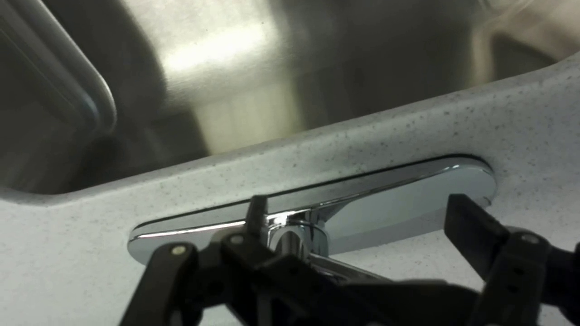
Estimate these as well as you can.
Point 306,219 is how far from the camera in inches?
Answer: 8.4 inches
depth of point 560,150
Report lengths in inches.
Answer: 7.8 inches
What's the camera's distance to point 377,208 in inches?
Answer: 8.4 inches
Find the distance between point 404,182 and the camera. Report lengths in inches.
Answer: 7.9 inches
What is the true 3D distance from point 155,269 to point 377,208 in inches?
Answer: 5.9 inches
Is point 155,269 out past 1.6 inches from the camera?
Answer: yes
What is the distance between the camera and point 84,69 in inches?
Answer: 11.8 inches
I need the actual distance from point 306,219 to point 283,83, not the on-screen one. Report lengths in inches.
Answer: 6.0 inches
